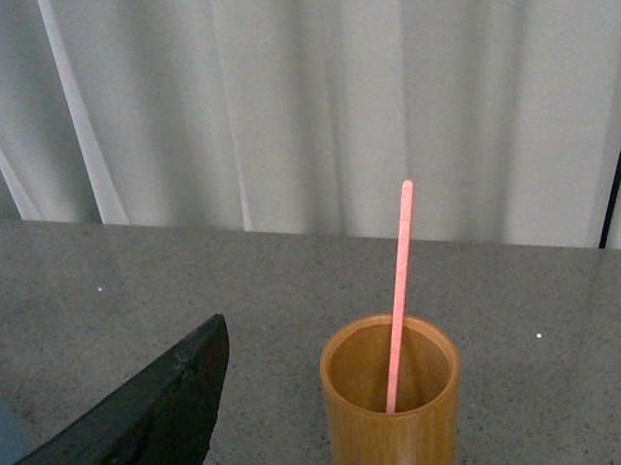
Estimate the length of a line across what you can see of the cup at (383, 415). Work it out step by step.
Physical size ~ 7.2 cm
Edge pixels: (327, 415), (456, 415)
Apparent size = 456 - 327 = 129 px
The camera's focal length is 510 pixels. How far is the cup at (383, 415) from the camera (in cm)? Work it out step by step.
Depth = focal length * physical size / apparent size = 510 * 7.2 / 129 = 28.5 cm
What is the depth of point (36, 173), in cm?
67.3
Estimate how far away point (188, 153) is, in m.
0.664
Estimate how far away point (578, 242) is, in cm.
62.8
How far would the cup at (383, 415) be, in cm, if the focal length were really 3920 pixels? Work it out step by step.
Depth = focal length * physical size / apparent size = 3920 * 7.2 / 129 = 218.8 cm
